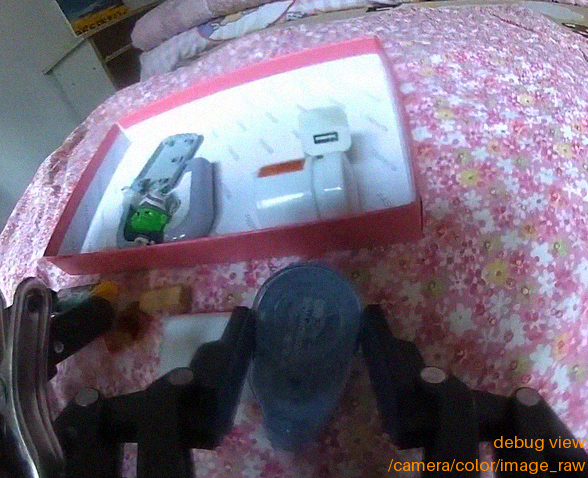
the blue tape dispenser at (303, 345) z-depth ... 11.1 cm
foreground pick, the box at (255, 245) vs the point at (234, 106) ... the box at (255, 245)
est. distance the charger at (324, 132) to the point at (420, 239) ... 7.3 cm
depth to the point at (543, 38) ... 25.2 cm
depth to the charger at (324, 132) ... 16.0 cm
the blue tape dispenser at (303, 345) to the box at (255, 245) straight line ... 6.5 cm
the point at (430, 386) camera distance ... 7.1 cm
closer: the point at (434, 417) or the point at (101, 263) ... the point at (434, 417)
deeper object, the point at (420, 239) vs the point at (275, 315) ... the point at (420, 239)
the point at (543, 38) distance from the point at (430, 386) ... 42.9 cm
